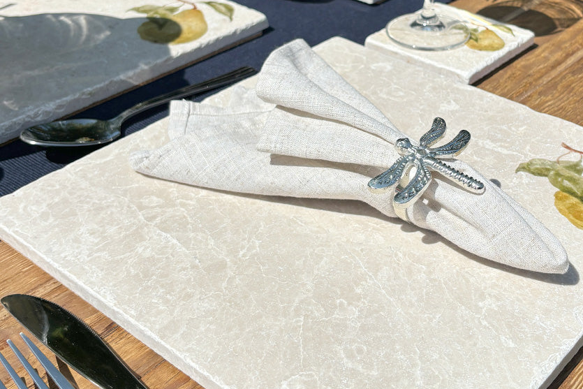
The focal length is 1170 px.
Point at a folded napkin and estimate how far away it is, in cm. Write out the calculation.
Pixel: (341, 158)
Endpoints: (173, 103), (564, 253)
Span in pixels = sqrt((564 - 173)^2 + (253 - 103)^2) = 419 px
Actual span: about 23.7 cm
Distance = focal length * actual span / span in pixels = 1170 * 23.7 / 419 = 66.2 cm
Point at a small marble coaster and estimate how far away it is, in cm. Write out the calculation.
Pixel: (469, 55)
Endpoints: (366, 45), (532, 42)
Span in pixels = sqrt((532 - 366)^2 + (45 - 42)^2) = 166 px
Actual span: about 11.7 cm
Distance = focal length * actual span / span in pixels = 1170 * 11.7 / 166 = 82.5 cm
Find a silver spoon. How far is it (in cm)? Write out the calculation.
Pixel: (114, 125)
Endpoints: (21, 140), (254, 70)
Span in pixels = sqrt((254 - 21)^2 + (140 - 70)^2) = 243 px
Actual span: about 15.1 cm
Distance = focal length * actual span / span in pixels = 1170 * 15.1 / 243 = 72.7 cm
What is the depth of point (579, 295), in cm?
60.6
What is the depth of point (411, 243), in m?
0.636
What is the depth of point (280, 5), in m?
0.914
